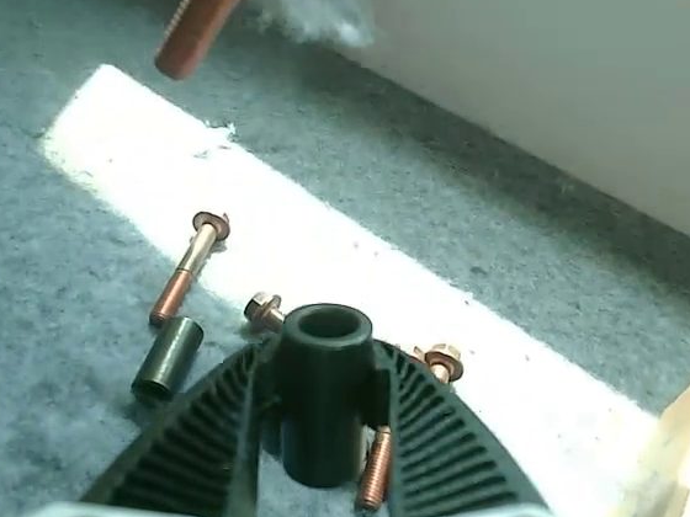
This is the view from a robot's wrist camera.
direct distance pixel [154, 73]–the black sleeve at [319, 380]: 37.9 cm
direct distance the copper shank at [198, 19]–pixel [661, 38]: 36.7 cm
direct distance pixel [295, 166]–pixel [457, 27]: 19.8 cm
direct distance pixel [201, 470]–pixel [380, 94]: 43.8 cm
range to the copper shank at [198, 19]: 11.7 cm
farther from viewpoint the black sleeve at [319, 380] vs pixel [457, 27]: pixel [457, 27]
